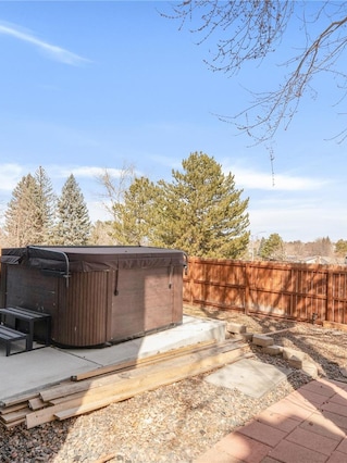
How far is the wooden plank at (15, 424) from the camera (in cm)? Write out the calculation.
Endpoints: (1, 422), (25, 419)
Actual span ≈ 18.7 cm
Span in pixels = √((25 - 1)² + (422 - 419)²) = 24 px
Focal length ≈ 340 px
Distance = focal length · actual span / span in pixels = 340 · 18.7 / 24 = 264.9 cm
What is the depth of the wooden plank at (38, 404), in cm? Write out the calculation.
Endpoints: (30, 408), (46, 403)
Actual span ≈ 14.6 cm
Span in pixels = √((46 - 30)² + (408 - 403)²) = 17 px
Distance = focal length · actual span / span in pixels = 340 · 14.6 / 17 = 292.0 cm
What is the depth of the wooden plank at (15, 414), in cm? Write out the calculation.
Endpoints: (2, 419), (31, 411)
Actual span ≈ 24.1 cm
Span in pixels = √((31 - 2)² + (419 - 411)²) = 30 px
Distance = focal length · actual span / span in pixels = 340 · 24.1 / 30 = 273.1 cm
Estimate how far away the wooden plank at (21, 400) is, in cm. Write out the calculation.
Endpoints: (0, 405), (39, 393)
Actual span ≈ 35.6 cm
Span in pixels = √((39 - 0)² + (405 - 393)²) = 41 px
Distance = focal length · actual span / span in pixels = 340 · 35.6 / 41 = 295.2 cm
